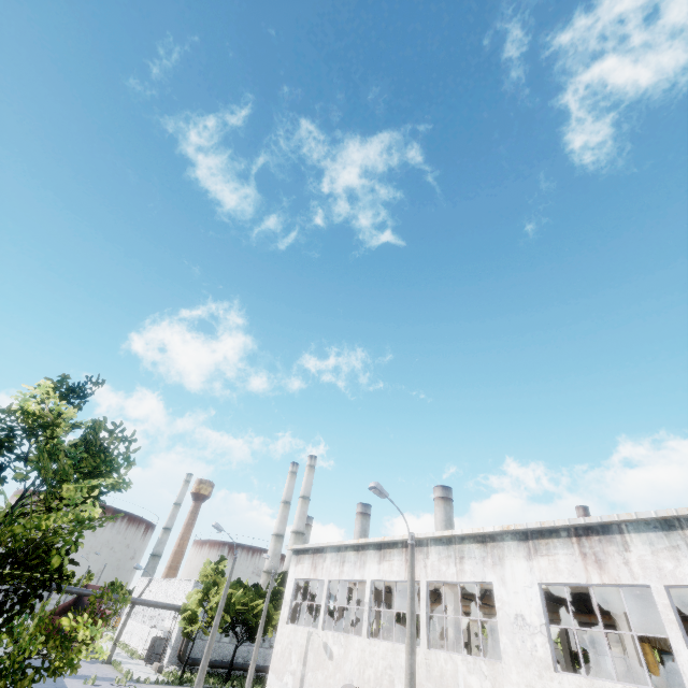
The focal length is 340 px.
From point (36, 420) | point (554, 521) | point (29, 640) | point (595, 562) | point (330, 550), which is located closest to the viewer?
point (29, 640)

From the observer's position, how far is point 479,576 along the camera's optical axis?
1559cm

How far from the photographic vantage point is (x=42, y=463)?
250 inches

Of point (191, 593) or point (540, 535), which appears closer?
point (540, 535)

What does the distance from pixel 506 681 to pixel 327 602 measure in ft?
39.8

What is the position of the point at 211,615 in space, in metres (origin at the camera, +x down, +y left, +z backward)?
(27.54, 13.47, -34.91)

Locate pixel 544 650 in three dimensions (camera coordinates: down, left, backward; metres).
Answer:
(11.26, -7.36, -12.62)

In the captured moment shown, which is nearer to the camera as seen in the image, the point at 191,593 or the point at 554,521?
the point at 554,521

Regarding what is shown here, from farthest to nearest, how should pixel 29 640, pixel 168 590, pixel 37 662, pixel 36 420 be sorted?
pixel 168 590, pixel 37 662, pixel 36 420, pixel 29 640

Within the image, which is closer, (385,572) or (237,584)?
(385,572)

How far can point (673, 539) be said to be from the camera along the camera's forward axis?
37.7 feet

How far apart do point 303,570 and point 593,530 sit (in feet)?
64.3

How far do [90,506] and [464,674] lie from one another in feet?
53.3

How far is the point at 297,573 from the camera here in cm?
2545

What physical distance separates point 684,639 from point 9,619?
16.9 meters

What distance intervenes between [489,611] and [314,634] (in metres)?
15.9

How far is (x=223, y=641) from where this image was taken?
146 feet

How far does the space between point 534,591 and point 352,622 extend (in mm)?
14810

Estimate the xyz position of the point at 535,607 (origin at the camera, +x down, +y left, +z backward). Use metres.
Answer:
(10.32, -7.50, -13.45)

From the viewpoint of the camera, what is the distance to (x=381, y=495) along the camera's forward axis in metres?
14.0

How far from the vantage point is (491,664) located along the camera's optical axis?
44.7 feet

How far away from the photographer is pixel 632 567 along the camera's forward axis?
11922 mm

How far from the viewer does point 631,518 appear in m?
12.2
